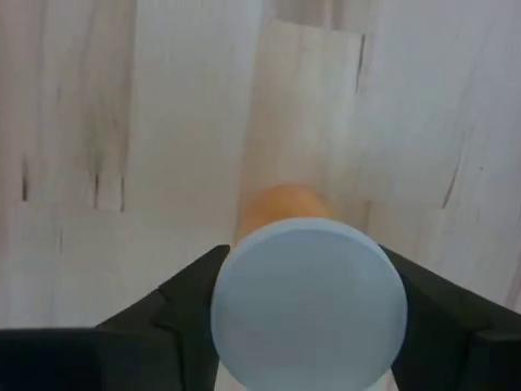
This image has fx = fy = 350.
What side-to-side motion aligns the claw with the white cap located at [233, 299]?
17 mm left

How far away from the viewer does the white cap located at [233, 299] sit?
74 mm

